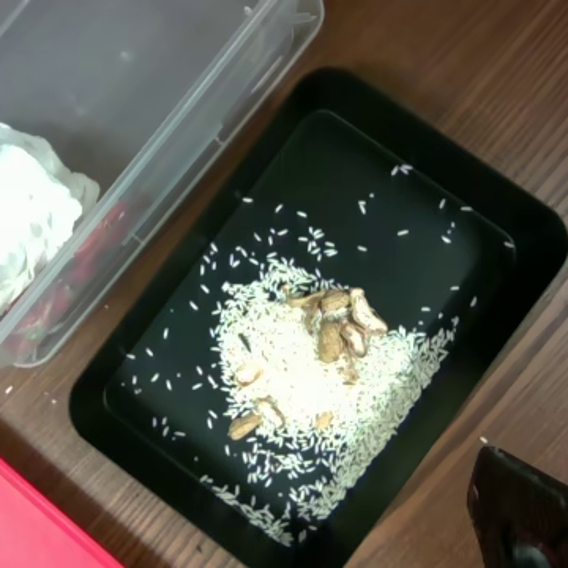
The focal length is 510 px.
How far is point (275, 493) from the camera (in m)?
0.33
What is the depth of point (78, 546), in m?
0.33
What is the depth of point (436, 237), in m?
0.33
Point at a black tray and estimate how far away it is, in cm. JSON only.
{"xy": [343, 134], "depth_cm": 33.7}
